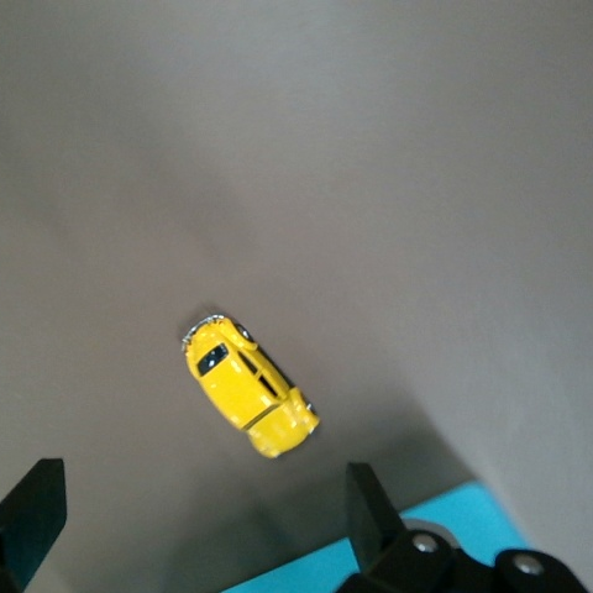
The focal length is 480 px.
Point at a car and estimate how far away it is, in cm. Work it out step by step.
Position in the image: (250, 387)
Endpoints: (193, 326), (298, 444)
Apparent span = √((298 − 193)² + (444 − 326)²) = 158 px
Actual span ≈ 11.0 cm
Distance = focal length × actual span / apparent span = 480 × 11.0 / 158 = 33.4 cm
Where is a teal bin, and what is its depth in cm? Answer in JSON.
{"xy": [479, 521], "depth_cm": 32.7}
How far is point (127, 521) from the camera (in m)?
0.383
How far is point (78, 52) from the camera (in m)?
0.324
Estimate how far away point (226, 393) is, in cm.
31.7
